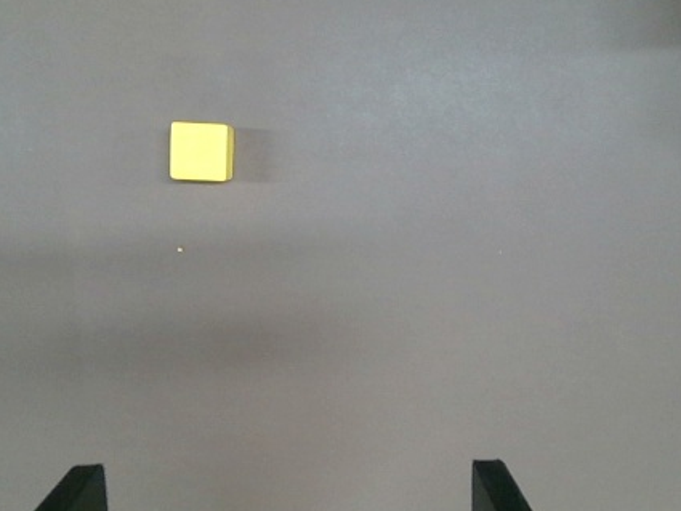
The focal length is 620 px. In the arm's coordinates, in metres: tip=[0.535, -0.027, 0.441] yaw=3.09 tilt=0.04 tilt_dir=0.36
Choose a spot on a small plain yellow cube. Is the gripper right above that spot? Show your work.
Small plain yellow cube: pixel (201, 144)
Where the gripper would land: (332, 249)
Error right in the image ≈ -0.113 m
Error up in the image ≈ 0.099 m
Image right, in the arm's axes = (cos(yaw), sin(yaw)) = (cos(3.09), sin(3.09)) = (-0.999, 0.052)
Image up, in the arm's axes = (-sin(yaw), cos(yaw)) = (-0.052, -0.999)
Move = error right × image right + error up × image up = -0.113 × (-0.999, 0.052) + 0.099 × (-0.052, -0.999) = (0.108, -0.105) m
Target = tip + move = (0.535, -0.027) + (0.108, -0.105) = (0.643, -0.132) m
Length of the move = √(0.108² + (-0.105)²) = 0.151 m
Lined up (within 0.02 m)? 0.151 ≥ 0.02, so no
